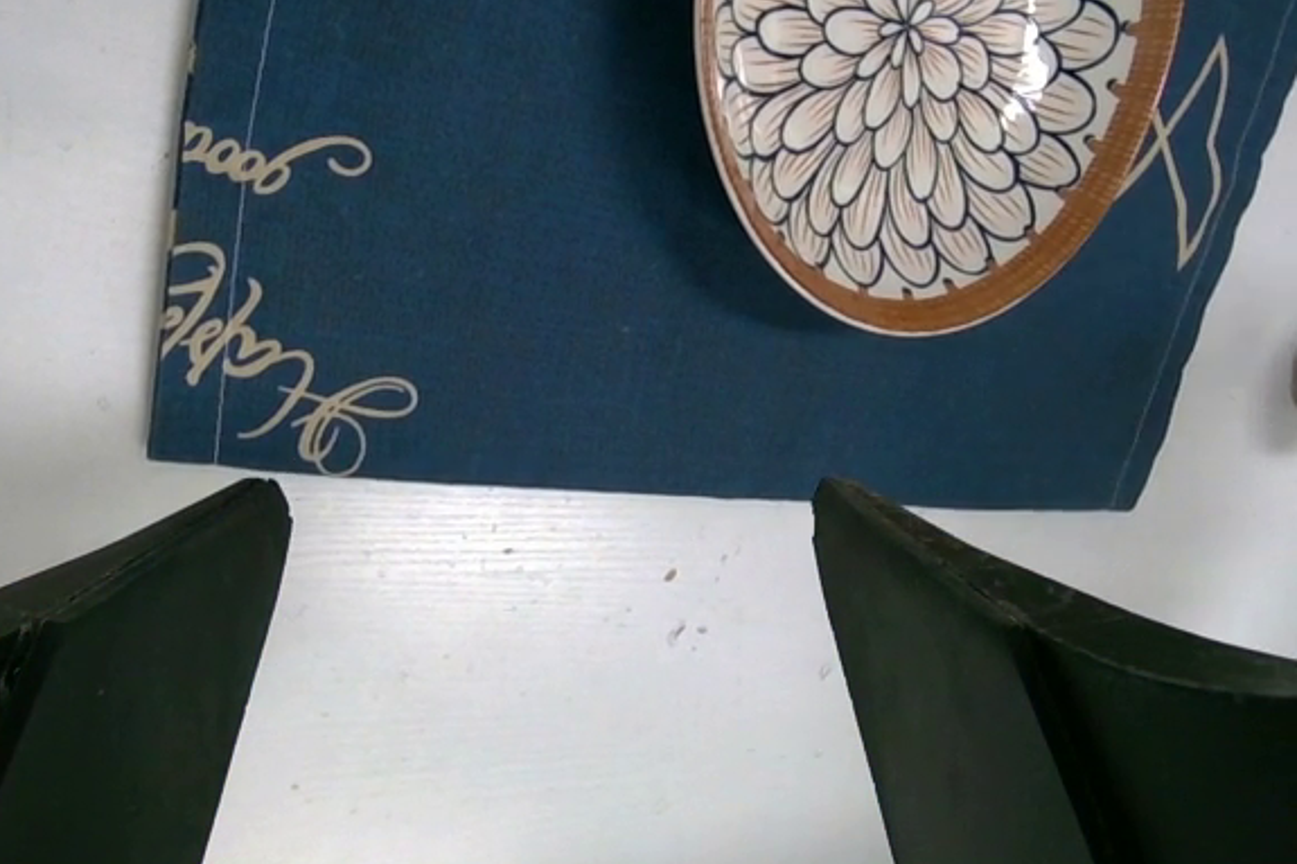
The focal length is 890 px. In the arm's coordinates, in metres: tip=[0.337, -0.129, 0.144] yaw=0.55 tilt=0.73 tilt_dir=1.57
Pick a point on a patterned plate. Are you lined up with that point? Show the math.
Patterned plate: at (939, 25)
Spot straight below the gripper: (376, 344)
Gap right in the image ≈ 0.200 m
Gap up in the image ≈ 0.097 m
Image right, in the arm's axes = (cos(yaw), sin(yaw)) = (cos(0.55), sin(0.55)) = (0.853, 0.523)
Image up, in the arm's axes = (-sin(yaw), cos(yaw)) = (-0.523, 0.853)
Move = gap right × image right + gap up × image up = 0.200 × (0.853, 0.523) + 0.097 × (-0.523, 0.853) = (0.120, 0.187) m
Target = tip + move = (0.337, -0.129) + (0.120, 0.187) = (0.457, 0.058) m
Length of the move = √(0.120² + 0.187²) = 0.222 m
Lined up (within 0.02 m)? 0.222 ≥ 0.02, so no
